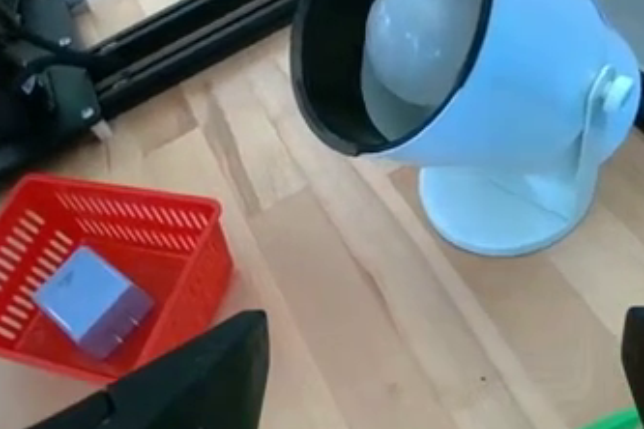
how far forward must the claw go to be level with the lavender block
9.2 inches
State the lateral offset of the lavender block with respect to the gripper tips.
7.5 inches left
